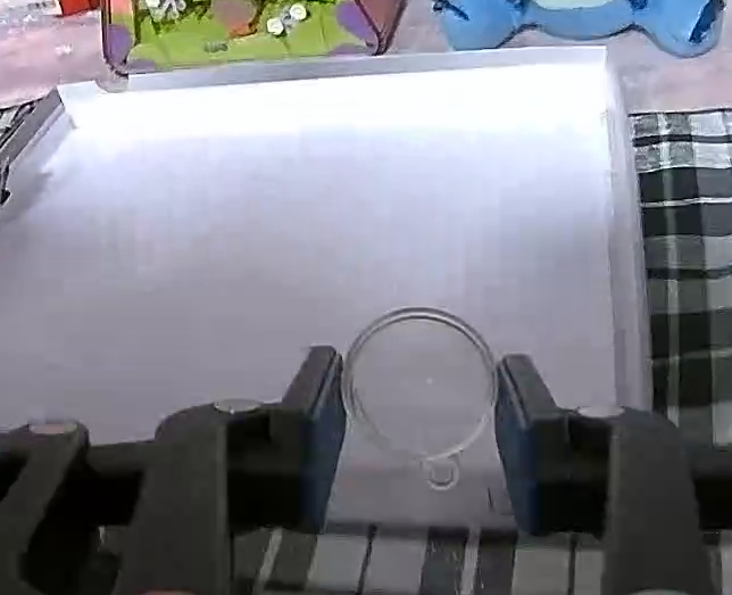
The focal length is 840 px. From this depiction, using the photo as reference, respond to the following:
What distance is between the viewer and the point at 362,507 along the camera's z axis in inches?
9.89

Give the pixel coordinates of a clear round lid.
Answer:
[419,404]

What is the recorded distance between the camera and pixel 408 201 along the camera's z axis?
0.358m

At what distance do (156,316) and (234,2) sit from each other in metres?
0.221

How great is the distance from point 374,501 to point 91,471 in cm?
16.9

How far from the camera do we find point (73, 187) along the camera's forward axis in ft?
1.349

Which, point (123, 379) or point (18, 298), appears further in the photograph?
point (18, 298)

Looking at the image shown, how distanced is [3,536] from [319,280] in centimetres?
26.9

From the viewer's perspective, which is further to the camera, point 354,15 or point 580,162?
point 354,15

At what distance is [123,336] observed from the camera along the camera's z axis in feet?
1.097

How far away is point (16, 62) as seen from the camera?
54.5 cm

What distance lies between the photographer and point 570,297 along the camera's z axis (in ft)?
1.002

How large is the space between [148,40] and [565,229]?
30.5 centimetres

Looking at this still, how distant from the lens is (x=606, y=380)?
27.7 centimetres

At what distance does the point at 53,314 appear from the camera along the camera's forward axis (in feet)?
1.144

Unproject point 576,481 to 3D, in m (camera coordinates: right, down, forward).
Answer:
(0.023, 0.021, 0.090)

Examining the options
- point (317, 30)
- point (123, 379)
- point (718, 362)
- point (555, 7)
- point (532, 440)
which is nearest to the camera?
point (532, 440)

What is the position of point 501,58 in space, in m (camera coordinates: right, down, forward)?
(0.063, -0.111, 0.382)
